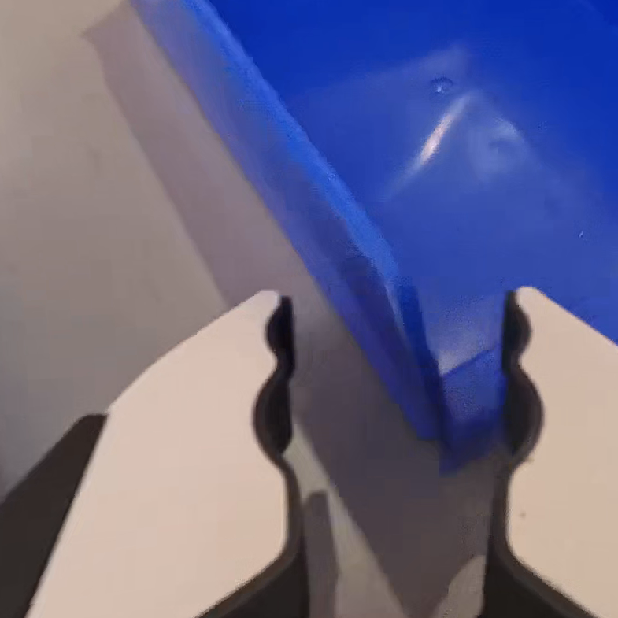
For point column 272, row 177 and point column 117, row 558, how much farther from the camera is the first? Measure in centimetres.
Roughly 10.0 cm farther from the camera.
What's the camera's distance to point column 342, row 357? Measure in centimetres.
It's about 20.8 cm away.
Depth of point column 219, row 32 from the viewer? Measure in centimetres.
I'd estimate 13.7 cm.
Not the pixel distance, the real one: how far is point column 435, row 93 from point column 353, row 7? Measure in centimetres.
My estimate is 7.0 cm.
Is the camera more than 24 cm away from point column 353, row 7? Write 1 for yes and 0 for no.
1
